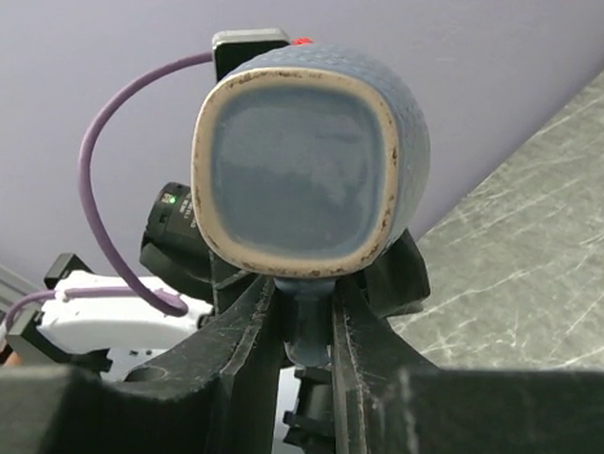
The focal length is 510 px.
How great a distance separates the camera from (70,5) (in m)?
0.606

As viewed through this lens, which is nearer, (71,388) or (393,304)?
(71,388)

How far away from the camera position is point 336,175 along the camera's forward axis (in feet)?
0.328

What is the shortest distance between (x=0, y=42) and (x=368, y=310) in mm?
672

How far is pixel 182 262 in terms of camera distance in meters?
0.318

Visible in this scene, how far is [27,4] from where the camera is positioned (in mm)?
600

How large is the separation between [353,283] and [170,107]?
0.601m

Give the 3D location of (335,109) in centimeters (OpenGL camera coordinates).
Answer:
(0.6, 2.2, -9.7)

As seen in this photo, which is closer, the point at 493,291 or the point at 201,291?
the point at 201,291

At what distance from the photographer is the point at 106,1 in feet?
2.002

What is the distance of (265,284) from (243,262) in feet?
0.069

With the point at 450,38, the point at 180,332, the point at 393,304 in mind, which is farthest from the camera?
the point at 450,38

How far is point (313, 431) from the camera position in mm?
496

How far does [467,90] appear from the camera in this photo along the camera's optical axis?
72.4cm

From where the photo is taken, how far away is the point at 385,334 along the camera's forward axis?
9.4 centimetres

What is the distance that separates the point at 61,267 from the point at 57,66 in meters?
0.290

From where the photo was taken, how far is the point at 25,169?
0.679 metres

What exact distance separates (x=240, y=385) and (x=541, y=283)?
1.906ft

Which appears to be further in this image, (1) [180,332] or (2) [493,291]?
(2) [493,291]

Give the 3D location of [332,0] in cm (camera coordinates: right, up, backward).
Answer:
(3.9, 29.0, -64.4)

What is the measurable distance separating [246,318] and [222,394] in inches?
1.54

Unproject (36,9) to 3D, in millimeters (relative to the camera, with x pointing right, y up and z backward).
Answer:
(-312, 256, -603)

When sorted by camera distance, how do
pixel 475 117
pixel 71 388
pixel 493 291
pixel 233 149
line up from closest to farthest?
1. pixel 71 388
2. pixel 233 149
3. pixel 493 291
4. pixel 475 117
